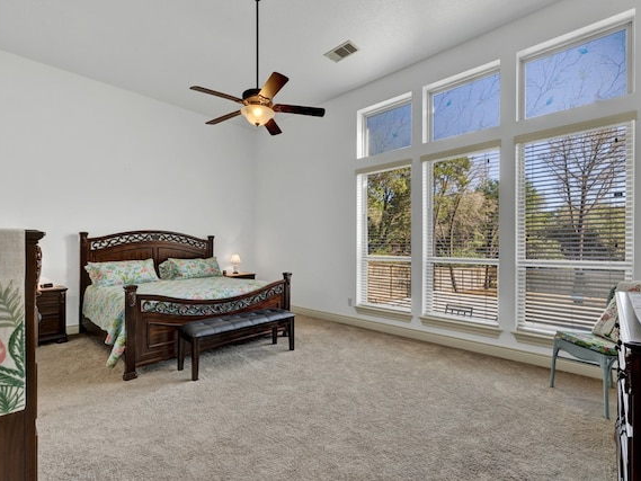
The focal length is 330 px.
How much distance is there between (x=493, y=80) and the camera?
3643 mm

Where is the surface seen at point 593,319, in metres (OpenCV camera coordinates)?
(2.40, 0.70, 3.00)

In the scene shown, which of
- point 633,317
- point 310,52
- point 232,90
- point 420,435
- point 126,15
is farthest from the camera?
point 232,90

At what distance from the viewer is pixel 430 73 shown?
3978mm

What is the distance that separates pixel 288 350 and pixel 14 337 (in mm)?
2881

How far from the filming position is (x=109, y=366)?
9.60 feet

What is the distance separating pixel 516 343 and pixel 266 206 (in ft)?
14.3

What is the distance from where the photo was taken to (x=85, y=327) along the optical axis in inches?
163

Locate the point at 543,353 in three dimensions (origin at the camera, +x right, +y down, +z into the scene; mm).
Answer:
(2103, 1065, 3201)

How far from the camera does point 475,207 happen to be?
3715 mm

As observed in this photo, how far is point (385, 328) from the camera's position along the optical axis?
4.38 m

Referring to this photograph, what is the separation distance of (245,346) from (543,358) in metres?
3.00

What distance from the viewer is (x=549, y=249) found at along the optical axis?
324 cm

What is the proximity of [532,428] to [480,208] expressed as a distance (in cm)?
221

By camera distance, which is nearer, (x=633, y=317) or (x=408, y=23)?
(x=633, y=317)

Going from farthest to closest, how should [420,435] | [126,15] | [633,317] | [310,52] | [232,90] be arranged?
1. [232,90]
2. [310,52]
3. [126,15]
4. [420,435]
5. [633,317]

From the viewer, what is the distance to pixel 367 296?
4.71 m

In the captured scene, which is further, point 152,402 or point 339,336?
point 339,336

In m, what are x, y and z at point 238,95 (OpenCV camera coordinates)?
(-1.21, -2.12, 4.83)

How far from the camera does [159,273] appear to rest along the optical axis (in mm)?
4853

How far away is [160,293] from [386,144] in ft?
11.1

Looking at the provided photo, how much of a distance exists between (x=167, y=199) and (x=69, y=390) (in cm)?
316
